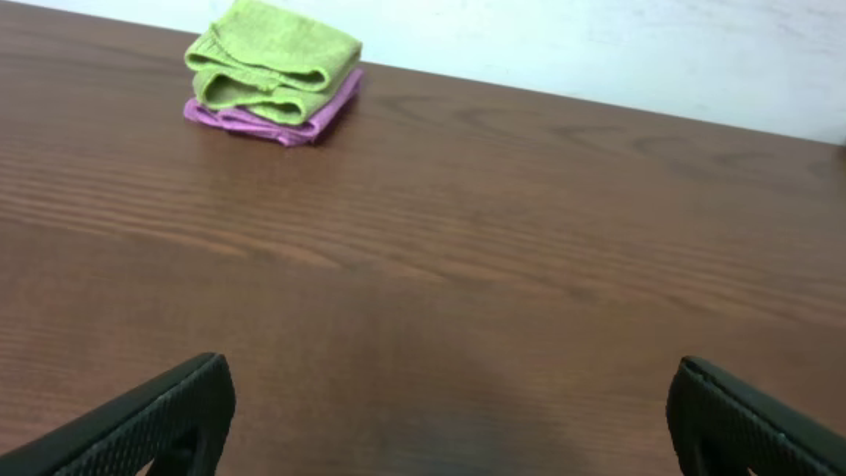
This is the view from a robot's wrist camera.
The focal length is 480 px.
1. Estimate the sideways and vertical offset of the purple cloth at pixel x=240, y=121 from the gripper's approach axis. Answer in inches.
Left by 7.0 inches, down by 1.5 inches.
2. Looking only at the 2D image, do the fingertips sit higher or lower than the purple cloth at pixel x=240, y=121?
Lower.
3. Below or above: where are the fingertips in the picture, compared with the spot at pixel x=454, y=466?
Above.
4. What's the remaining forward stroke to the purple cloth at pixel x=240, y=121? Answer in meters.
0.327 meters.
